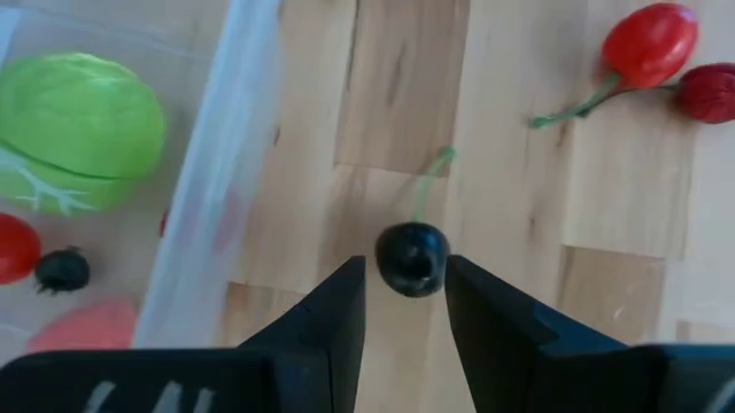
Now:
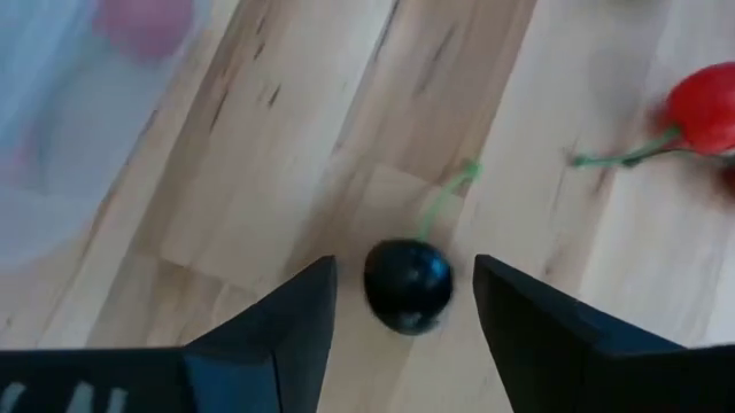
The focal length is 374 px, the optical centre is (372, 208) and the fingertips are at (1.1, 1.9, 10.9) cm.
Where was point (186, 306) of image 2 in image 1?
[250, 313]
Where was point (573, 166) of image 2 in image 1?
[535, 128]
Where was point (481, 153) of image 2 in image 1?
[453, 138]
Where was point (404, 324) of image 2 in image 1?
[415, 289]
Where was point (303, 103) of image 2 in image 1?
[300, 136]
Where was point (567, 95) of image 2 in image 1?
[516, 69]
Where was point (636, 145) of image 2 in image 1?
[587, 95]
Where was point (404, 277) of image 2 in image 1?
[407, 253]
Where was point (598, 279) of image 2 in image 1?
[578, 218]
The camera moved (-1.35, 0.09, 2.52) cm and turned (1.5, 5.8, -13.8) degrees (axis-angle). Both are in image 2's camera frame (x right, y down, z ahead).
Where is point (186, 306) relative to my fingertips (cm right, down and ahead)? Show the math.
In image 1: (250, 313)
Lens distortion: small
With the camera's turn undone = (250, 313) rotated by (-1.5, -5.8, 13.8) degrees = (182, 290)
Parallax in y = 290 - 306 = -16 px
Pixels from centre = 290 - 208 = 82 px
Depth = (focal length × move down - pixels from centre × move ahead) / parallax = (374 × 0.09 - 82 × 2.52) / (-16) = (33.66 - 206.64) / (-16) = -172.98 / (-16) = 10.8 cm
Right of the camera = (x - centre x) × depth / focal length = (186 - 372) × 10.8 / 374 = -5.4 cm
Down from the camera = (y - centre y) × depth / focal length = (306 - 208) × 10.8 / 374 = 2.8 cm
Offset = (right, down, depth) - fingertips = (-5.4, 2.8, 10.8) - (1.1, 1.9, 10.9) = (-6.5, 0.9, -0.1) cm
Would closing now pinch that exact spot? no
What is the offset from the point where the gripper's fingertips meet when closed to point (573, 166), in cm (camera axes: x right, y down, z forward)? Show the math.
In image 1: (535, 128)
Lens distortion: small
With the camera's turn undone = (535, 128) rotated by (-1.5, -5.8, 13.8) degrees = (504, 176)
Parallax in x = 504 - 573 = -69 px
Pixels from centre = 504 - 372 = 132 px
Depth = (focal length × move right - pixels from centre × move ahead) / parallax = (374 × (-1.35) - 132 × 2.52) / (-69) = (-504.9 - 332.64) / (-69) = -837.54 / (-69) = 12.1 cm
Right of the camera = (x - centre x) × depth / focal length = (573 - 372) × 12.1 / 374 = 6.5 cm
Down from the camera = (y - centre y) × depth / focal length = (166 - 208) × 12.1 / 374 = -1.4 cm
Offset = (right, down, depth) - fingertips = (6.5, -1.4, 12.1) - (1.1, 1.9, 10.9) = (5.4, -3.3, 1.2) cm
Would closing now pinch that exact spot? no
